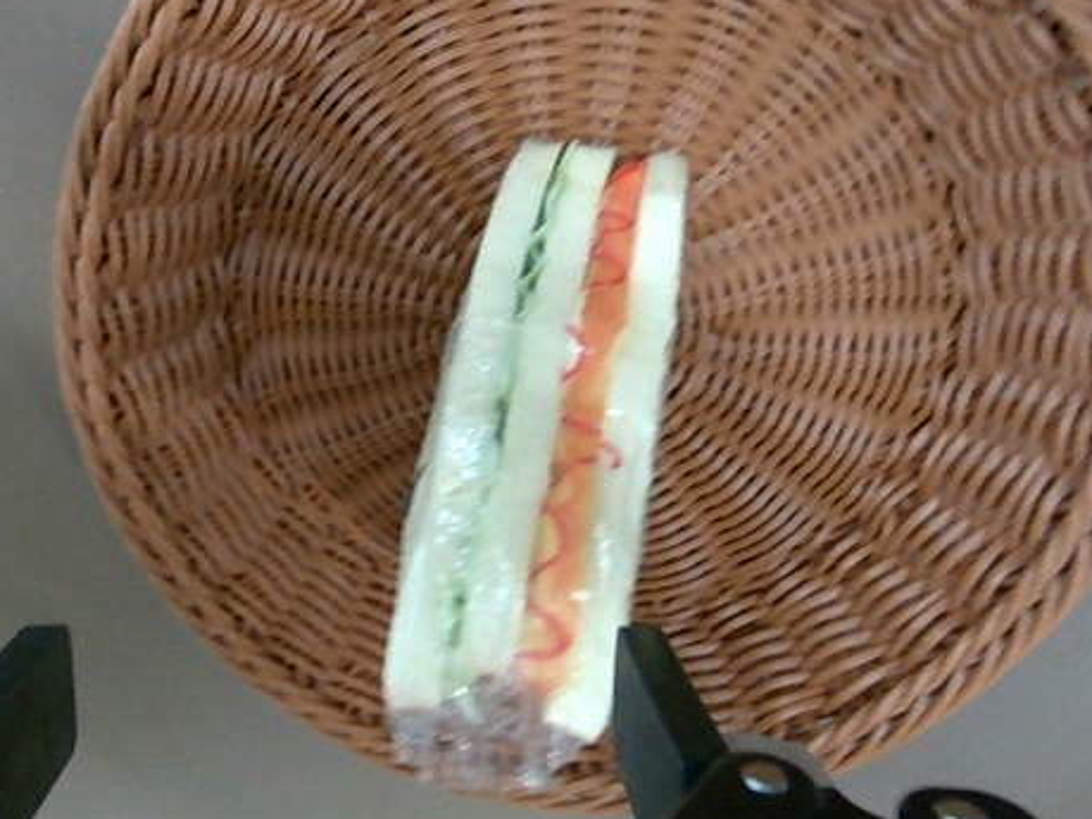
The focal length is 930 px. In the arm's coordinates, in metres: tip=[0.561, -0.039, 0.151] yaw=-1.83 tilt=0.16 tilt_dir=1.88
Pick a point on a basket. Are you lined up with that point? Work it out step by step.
Basket: pixel (227, 189)
Where the gripper would land: (401, 504)
Offset right in the image ≈ -0.065 m
Offset up in the image ≈ 0.067 m
Image right, in the arm's axes = (cos(yaw), sin(yaw)) = (cos(-1.83), sin(-1.83)) = (-0.256, -0.967)
Image up, in the arm's axes = (-sin(yaw), cos(yaw)) = (0.967, -0.256)
Move = offset right × image right + offset up × image up = -0.065 × (-0.256, -0.967) + 0.067 × (0.967, -0.256) = (0.081, 0.046) m
New position = tip + move = (0.561, -0.039) + (0.081, 0.046) = (0.642, 0.007) m
Length of the move = √(0.081² + 0.046²) = 0.093 m
Lined up (within 0.02 m)? 0.093 ≥ 0.02, so no
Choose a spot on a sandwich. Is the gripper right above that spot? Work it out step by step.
Sandwich: pixel (541, 477)
Where the gripper would land: (401, 504)
Offset right in the image ≈ 0.033 m
Offset up in the image ≈ 0.010 m
Image right, in the arm's axes = (cos(yaw), sin(yaw)) = (cos(-1.83), sin(-1.83)) = (-0.256, -0.967)
Image up, in the arm's axes = (-sin(yaw), cos(yaw)) = (0.967, -0.256)
Move = offset right × image right + offset up × image up = 0.033 × (-0.256, -0.967) + 0.010 × (0.967, -0.256) = (0.001, -0.034) m
New position = tip + move = (0.561, -0.039) + (0.001, -0.034) = (0.562, -0.073) m
Length of the move = √(0.001² + (-0.034)²) = 0.034 m
Lined up (within 0.02 m)? 0.034 ≥ 0.02, so no
